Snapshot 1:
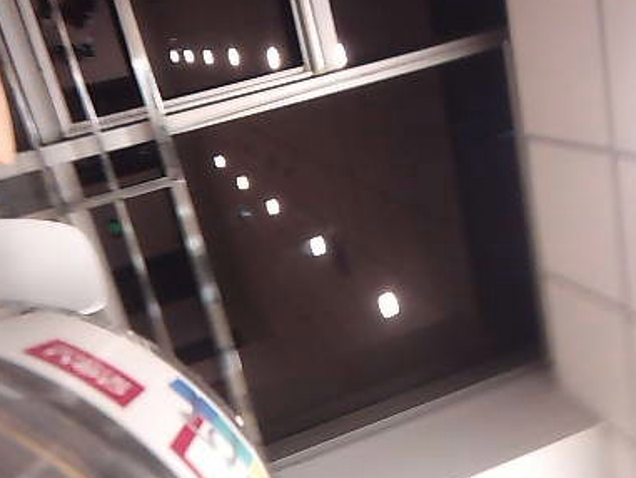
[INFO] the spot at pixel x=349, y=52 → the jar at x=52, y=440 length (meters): 3.01
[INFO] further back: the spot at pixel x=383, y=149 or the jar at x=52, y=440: spot at pixel x=383, y=149
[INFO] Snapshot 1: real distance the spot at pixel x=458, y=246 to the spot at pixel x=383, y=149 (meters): 0.57
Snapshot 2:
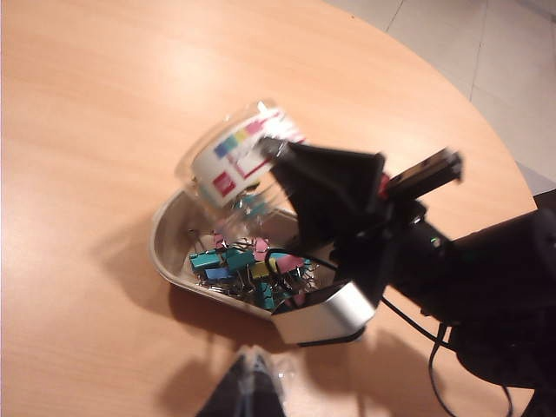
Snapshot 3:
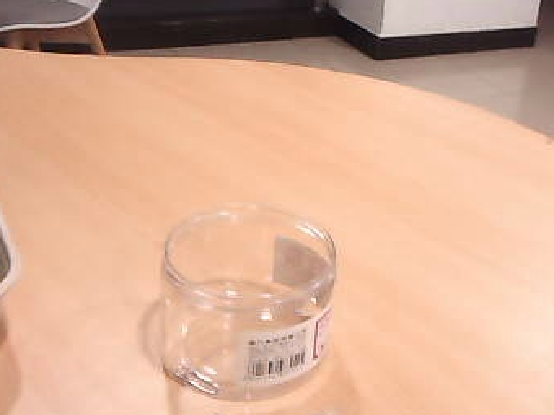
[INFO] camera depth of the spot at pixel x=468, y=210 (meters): 0.62
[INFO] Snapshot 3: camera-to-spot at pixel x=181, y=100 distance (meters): 0.80
